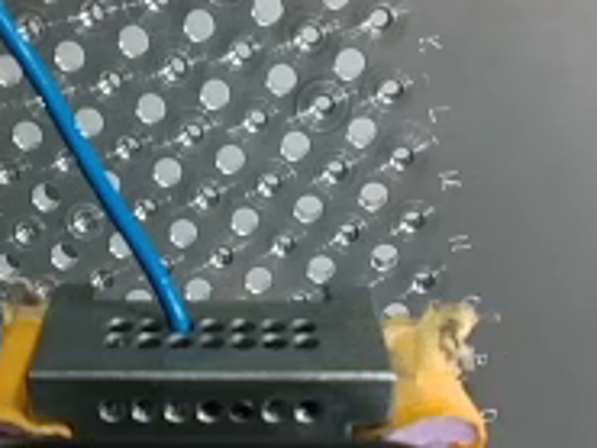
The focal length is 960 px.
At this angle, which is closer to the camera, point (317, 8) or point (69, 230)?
point (317, 8)

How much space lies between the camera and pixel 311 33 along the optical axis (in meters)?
0.284

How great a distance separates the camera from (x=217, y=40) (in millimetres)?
286

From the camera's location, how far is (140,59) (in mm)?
288

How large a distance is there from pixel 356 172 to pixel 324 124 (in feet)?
0.058

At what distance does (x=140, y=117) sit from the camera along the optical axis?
0.293 m

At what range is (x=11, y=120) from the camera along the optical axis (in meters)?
0.295

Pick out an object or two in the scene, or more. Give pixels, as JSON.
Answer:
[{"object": "black connector", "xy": [204, 359]}, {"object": "blue cable", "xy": [59, 95]}]

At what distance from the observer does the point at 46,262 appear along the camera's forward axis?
1.012 feet

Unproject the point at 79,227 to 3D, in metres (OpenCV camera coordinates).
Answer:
(-0.070, 0.001, 0.305)

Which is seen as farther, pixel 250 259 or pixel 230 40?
pixel 250 259

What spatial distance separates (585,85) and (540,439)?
11.5cm

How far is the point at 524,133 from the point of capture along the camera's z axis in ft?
0.954

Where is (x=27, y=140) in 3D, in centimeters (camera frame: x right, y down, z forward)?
(-8.4, -2.6, 29.6)

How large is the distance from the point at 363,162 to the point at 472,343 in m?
0.069

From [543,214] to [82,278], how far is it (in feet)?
0.476

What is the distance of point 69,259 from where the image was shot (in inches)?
12.12
